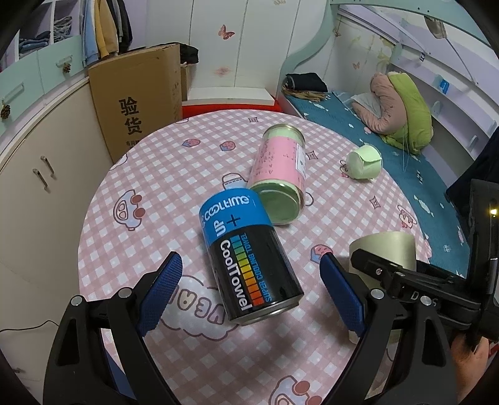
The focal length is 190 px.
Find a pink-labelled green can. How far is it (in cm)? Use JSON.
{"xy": [281, 177], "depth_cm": 19.4}
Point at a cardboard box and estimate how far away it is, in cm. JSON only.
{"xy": [137, 93], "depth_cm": 71.6}
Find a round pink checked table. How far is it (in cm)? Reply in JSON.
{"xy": [162, 174], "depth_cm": 27.2}
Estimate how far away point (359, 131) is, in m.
1.134
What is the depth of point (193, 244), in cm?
20.8
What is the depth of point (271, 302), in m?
0.117
